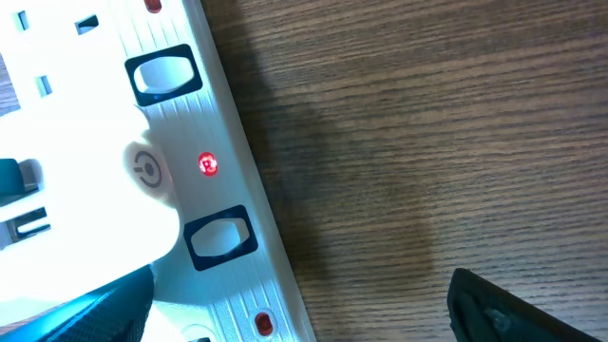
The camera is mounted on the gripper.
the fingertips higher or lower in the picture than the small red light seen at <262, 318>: higher
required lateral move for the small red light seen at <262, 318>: left
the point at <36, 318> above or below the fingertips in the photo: below
